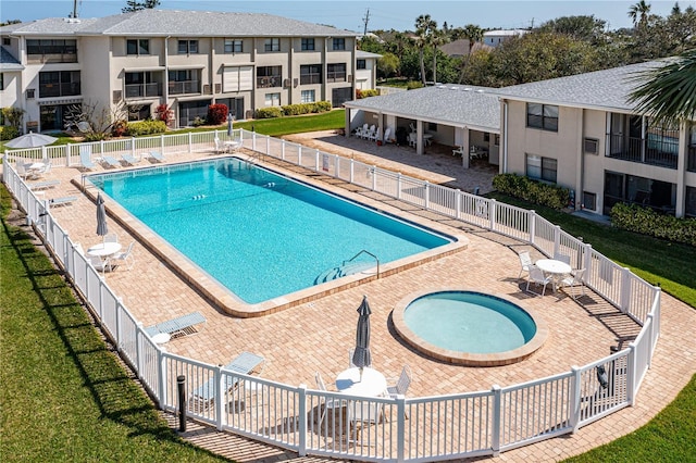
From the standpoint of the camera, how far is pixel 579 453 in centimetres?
1032

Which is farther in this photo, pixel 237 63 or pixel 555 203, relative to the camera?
pixel 237 63

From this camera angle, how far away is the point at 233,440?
1068 centimetres

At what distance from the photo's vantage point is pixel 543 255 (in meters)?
19.8

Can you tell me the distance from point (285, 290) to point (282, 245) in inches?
163

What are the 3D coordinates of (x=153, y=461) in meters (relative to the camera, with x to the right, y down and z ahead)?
(-2.94, 3.49, 10.02)

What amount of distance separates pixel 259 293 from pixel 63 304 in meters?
4.88

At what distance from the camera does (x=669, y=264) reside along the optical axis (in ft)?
64.7

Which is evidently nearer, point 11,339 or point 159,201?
point 11,339

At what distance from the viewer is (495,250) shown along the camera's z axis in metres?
20.5

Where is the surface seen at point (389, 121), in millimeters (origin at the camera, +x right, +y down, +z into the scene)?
(2486, -6555, 39250)

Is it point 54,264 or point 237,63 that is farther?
point 237,63

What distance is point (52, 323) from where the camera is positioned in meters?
15.0

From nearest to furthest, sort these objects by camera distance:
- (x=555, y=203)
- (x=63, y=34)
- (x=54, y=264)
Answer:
(x=54, y=264) → (x=555, y=203) → (x=63, y=34)

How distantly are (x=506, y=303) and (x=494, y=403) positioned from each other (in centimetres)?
672

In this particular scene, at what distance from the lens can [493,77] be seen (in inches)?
2507

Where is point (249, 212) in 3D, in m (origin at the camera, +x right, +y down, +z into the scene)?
(-3.92, -0.76, 26.30)

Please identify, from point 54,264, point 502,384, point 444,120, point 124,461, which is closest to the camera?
point 124,461

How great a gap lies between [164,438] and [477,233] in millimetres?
14133

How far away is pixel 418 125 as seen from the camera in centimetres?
3547

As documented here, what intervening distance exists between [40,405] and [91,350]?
216 centimetres

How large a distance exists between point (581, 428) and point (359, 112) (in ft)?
108

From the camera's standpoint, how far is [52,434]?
10.7 meters
